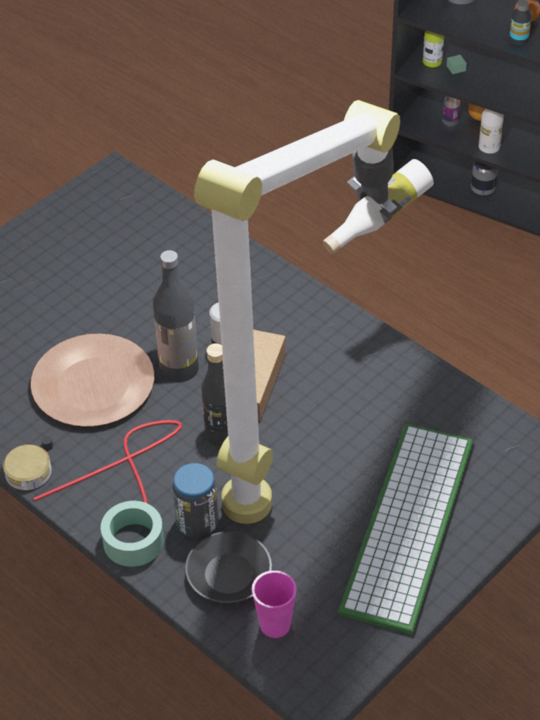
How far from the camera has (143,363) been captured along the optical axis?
9.881 ft

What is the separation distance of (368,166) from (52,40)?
8.297ft

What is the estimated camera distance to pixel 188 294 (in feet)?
9.411

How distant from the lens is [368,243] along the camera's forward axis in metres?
4.277

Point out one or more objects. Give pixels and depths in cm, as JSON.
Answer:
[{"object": "plate", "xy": [92, 380], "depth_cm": 300.2}, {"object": "jar", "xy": [195, 500], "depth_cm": 266.8}]

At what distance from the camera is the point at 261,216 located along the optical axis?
436.0 cm

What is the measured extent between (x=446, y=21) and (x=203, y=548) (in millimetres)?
1857

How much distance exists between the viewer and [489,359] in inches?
156.72

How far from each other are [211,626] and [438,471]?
0.512 m

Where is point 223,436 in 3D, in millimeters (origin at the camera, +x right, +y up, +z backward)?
(-86, -141, -2871)

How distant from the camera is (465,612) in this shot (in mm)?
3471

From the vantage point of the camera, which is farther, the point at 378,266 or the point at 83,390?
the point at 378,266

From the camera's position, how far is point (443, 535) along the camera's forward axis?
2737 mm

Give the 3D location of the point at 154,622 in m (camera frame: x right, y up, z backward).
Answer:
(-0.258, -0.586, -3.469)

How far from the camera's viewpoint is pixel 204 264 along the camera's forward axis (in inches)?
126.61

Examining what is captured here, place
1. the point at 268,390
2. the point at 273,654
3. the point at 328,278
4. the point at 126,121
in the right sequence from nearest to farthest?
1. the point at 273,654
2. the point at 268,390
3. the point at 328,278
4. the point at 126,121

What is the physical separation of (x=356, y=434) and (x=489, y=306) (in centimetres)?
130.5

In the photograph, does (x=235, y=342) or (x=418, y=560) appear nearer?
(x=235, y=342)
